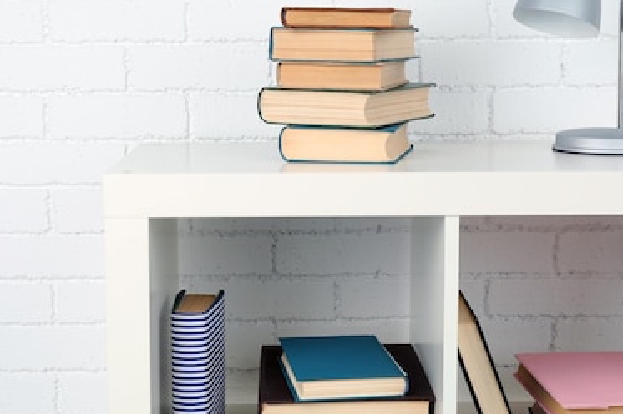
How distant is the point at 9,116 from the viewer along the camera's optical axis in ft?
6.80

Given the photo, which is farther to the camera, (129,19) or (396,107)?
(129,19)

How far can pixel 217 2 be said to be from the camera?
205cm

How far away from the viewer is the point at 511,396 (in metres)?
2.16

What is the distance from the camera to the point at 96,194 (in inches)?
82.7

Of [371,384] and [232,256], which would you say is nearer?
[371,384]

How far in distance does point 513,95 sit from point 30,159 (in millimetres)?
836

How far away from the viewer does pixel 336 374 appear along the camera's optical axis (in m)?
1.71

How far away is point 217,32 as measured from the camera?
2.06m

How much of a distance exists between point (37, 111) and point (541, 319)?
949mm

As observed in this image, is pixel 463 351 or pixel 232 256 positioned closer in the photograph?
pixel 463 351

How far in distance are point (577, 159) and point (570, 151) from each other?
7 cm

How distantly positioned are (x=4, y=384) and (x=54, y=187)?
364 millimetres

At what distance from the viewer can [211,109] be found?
2.08 m

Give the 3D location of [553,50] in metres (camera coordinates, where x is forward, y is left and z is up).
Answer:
(2.08, -0.41, 0.27)

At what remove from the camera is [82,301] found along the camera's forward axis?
2131 mm

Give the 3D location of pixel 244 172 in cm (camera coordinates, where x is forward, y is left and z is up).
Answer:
(159, 9, 4)

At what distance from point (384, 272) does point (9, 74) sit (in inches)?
28.7

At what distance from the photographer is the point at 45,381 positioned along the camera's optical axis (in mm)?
2147

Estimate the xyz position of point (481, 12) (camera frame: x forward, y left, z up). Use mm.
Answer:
(2069, -290, 331)

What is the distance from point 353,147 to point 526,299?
616mm
